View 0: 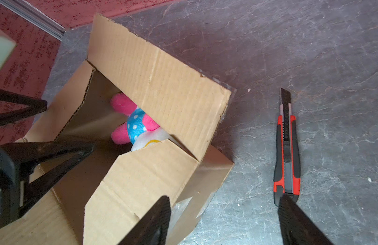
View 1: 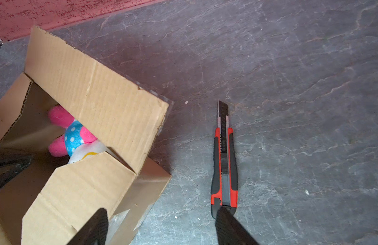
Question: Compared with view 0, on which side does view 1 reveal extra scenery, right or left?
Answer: Right.

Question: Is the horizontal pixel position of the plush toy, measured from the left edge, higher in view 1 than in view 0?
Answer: No.

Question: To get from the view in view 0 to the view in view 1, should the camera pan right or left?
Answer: Right.

